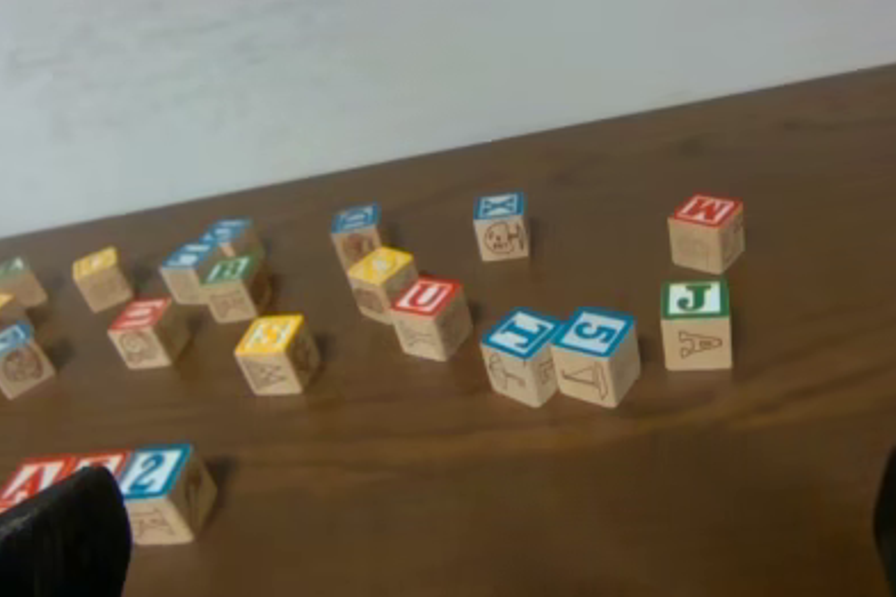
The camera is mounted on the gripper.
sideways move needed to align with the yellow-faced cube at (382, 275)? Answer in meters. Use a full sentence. The lateral offset of the yellow-faced cube at (382, 275) from the gripper fingertips is 0.06 m left.
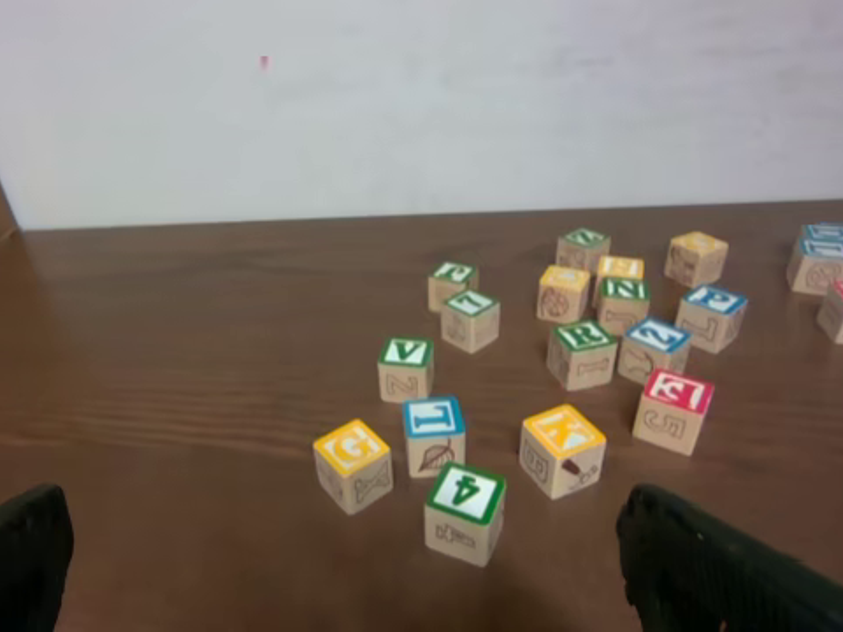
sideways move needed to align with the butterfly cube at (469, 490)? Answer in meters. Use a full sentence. The lateral offset of the butterfly cube at (469, 490) from the gripper fingertips is 0.06 m right.
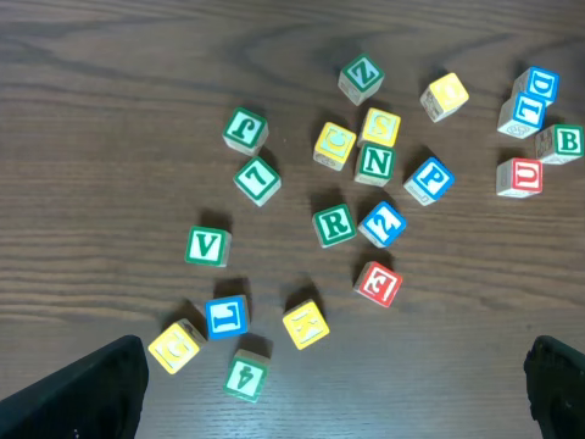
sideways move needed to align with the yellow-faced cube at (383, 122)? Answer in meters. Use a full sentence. The lateral offset of the yellow-faced cube at (383, 122) from the gripper fingertips is 0.05 m right.
